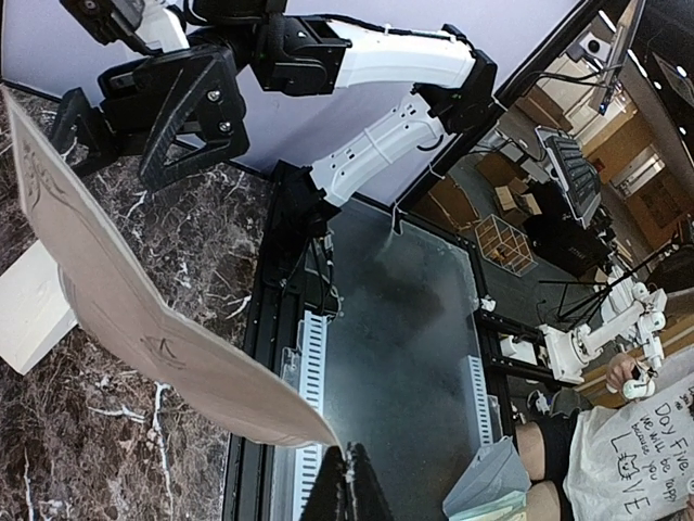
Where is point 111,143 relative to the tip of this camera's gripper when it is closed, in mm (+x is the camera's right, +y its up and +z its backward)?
(-173, 143, -142)

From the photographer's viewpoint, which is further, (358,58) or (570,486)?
(570,486)

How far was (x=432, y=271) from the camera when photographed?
815 mm

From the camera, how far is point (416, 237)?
0.858 m

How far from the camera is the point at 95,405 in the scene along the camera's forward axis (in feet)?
1.146

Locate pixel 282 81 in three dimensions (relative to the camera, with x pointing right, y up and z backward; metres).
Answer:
(-0.047, 0.154, -0.291)

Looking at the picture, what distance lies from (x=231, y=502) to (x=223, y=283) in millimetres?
307

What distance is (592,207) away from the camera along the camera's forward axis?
0.624 meters

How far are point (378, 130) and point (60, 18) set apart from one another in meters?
0.649

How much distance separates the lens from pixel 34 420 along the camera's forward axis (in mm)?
297

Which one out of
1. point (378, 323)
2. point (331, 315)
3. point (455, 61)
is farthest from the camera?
point (378, 323)

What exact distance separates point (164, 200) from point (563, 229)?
11.087 ft

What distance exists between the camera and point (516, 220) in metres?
3.178

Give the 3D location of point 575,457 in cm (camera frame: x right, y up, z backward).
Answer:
(56.2, -46.2, -67.3)

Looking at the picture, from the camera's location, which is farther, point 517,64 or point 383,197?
point 383,197

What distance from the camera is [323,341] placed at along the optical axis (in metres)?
0.569

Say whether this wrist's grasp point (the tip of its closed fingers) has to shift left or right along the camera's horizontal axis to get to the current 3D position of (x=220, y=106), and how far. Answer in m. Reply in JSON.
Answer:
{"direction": "left", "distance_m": 0.069}

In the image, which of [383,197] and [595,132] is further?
[595,132]

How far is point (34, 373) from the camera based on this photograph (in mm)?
323

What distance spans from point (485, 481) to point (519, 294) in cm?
234.4

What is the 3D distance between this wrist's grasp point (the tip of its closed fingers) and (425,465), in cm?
53.1

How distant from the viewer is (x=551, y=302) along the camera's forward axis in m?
2.841

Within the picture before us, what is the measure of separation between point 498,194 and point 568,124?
6.867ft

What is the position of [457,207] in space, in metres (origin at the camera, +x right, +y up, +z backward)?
(0.664, 0.302, -1.994)

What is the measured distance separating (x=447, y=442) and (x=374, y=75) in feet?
1.871

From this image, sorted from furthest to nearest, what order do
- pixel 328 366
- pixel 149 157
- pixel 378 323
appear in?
pixel 378 323, pixel 328 366, pixel 149 157

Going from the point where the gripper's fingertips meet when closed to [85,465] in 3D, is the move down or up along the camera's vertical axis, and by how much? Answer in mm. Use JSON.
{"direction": "down", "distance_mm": 172}
